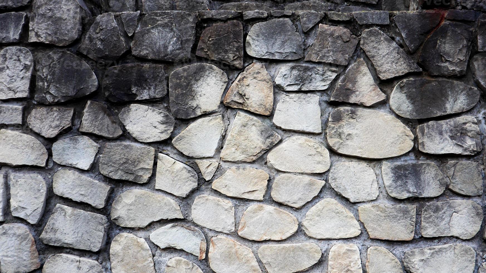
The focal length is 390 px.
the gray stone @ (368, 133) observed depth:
63.9 inches.
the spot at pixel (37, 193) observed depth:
64.5 inches.
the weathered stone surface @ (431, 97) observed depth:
63.3 inches.
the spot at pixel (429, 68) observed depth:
63.3 inches.
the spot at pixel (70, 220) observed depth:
64.3 inches.
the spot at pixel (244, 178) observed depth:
64.5 inches.
